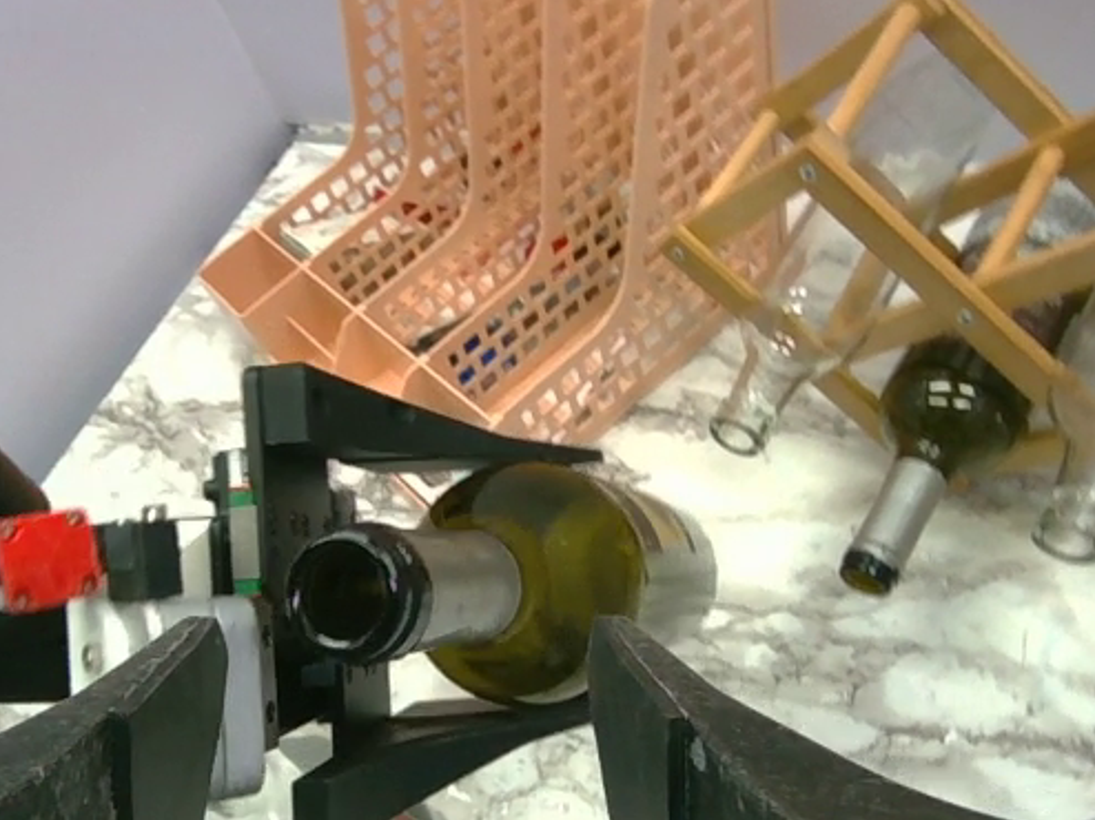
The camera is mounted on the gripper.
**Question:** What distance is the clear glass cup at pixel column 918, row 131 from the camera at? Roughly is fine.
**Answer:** approximately 512 mm

